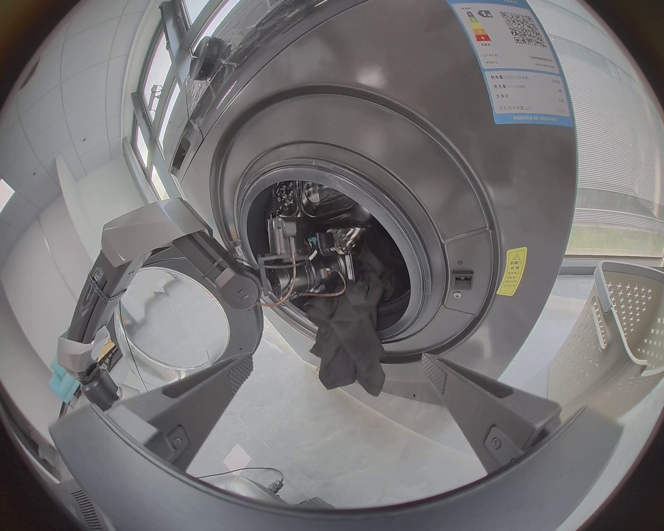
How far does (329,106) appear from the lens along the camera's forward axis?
0.375 feet

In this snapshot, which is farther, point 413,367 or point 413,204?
point 413,367

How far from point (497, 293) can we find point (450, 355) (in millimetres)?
138

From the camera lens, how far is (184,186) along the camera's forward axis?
0.29 metres

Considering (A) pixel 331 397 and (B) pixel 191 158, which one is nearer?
(B) pixel 191 158

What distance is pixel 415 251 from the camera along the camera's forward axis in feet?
0.53

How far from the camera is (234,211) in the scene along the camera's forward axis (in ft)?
0.89

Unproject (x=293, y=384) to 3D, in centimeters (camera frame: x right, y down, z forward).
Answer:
(-14.6, 44.3, 58.1)

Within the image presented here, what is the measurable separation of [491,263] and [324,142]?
0.18 meters

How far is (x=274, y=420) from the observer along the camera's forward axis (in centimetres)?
47.6

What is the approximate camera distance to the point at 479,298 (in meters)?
0.15

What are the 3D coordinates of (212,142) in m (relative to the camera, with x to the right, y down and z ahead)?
(-0.164, -0.167, 0.186)

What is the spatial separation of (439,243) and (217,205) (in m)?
0.34

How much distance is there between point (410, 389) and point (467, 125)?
49.4 centimetres

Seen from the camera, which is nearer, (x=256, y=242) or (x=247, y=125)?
(x=247, y=125)

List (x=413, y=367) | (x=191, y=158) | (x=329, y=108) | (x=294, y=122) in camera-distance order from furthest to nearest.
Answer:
(x=413, y=367)
(x=191, y=158)
(x=294, y=122)
(x=329, y=108)

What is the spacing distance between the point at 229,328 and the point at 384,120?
460 millimetres

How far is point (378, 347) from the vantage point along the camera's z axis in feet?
0.90

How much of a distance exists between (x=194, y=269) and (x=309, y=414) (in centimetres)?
53.9

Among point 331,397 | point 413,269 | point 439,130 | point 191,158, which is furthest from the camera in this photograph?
point 331,397

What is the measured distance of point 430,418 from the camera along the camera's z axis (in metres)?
0.35

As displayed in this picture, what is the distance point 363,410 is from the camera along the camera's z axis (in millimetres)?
437

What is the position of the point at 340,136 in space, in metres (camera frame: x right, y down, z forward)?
(0.007, -0.108, 0.130)
